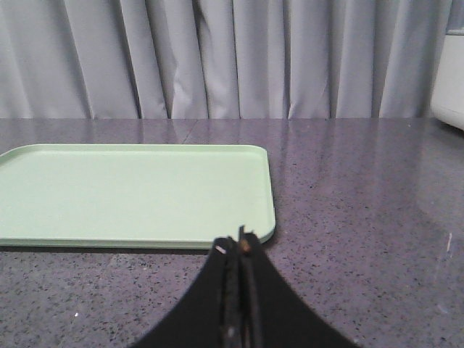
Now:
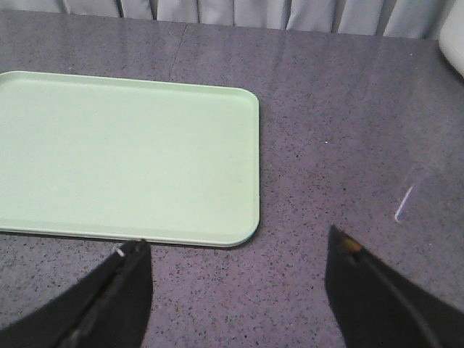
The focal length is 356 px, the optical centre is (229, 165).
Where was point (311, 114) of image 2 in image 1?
[320, 161]
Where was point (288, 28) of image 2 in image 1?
[289, 117]
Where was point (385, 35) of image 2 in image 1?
[380, 116]
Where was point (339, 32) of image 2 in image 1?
[337, 117]
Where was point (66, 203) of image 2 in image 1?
[66, 224]
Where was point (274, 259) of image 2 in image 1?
[297, 261]
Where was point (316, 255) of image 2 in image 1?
[346, 256]
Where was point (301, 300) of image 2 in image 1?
[336, 294]
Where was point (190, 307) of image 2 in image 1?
hidden
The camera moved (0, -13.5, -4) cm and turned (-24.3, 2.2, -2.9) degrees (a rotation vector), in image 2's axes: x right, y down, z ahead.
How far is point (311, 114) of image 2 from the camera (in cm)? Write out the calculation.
Match in image 1: (320, 161)
Lens distortion: small
With the camera's turn undone = (320, 161) rotated by (24.3, -2.2, 2.9) degrees = (318, 5)
Parallax in y = 5 - 114 = -109 px
Pixels from centre = 5 - 165 = -160 px
Depth = (focal length * move down - pixels from centre * move ahead) / parallax = (356 * (-13.5) - (-160) * (-4)) / (-109) = (-4806 - 640) / (-109) = -5446 / (-109) = 50.0 cm
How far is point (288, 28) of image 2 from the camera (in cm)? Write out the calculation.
Match in image 1: (289, 117)
Lens distortion: small
With the camera's turn undone = (289, 117) rotated by (24.3, -2.2, 2.9) degrees = (291, -53)
Parallax in y = -53 - 28 = -81 px
Pixels from centre = -53 - 165 = -218 px
Depth = (focal length * move down - pixels from centre * move ahead) / parallax = (356 * (-13.5) - (-218) * (-4)) / (-81) = (-4806 - 872) / (-81) = -5678 / (-81) = 70.1 cm
